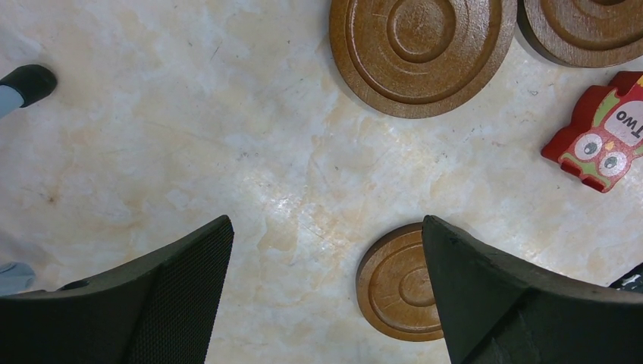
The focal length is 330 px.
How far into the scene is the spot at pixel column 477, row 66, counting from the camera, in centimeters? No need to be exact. 20 cm
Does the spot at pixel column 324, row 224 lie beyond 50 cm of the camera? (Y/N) N
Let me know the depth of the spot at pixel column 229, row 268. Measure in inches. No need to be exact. 10 in
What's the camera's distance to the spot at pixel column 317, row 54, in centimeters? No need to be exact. 21 cm
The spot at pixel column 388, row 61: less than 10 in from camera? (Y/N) Y
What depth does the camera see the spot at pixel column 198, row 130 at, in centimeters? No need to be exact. 22 cm
